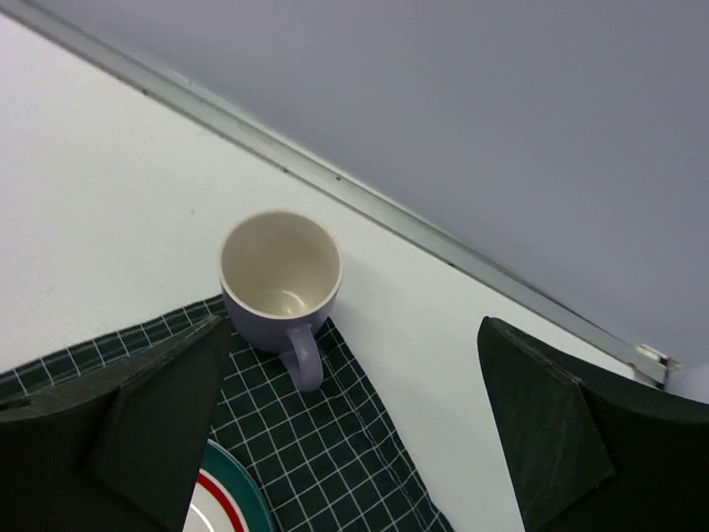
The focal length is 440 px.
### If the robot grabbed at the view's centre and missed the plate at [227, 503], on which side of the plate at [227, 503] did that attempt land, left or right?
a: left b: right
b

### In the camera's view, would moving the gripper a little to the left bring it sideways nearer to the lavender ceramic mug at [281, 265]?
a: yes b: no
a

